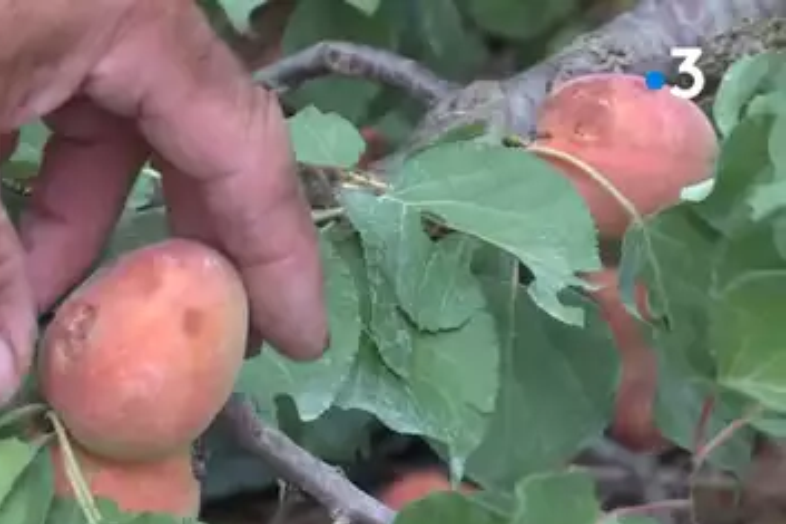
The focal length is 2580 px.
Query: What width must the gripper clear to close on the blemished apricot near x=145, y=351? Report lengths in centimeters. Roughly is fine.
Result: Probably around 4 centimeters.
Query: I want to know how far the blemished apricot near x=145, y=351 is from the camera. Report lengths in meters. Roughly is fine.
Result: About 0.54 meters from the camera.
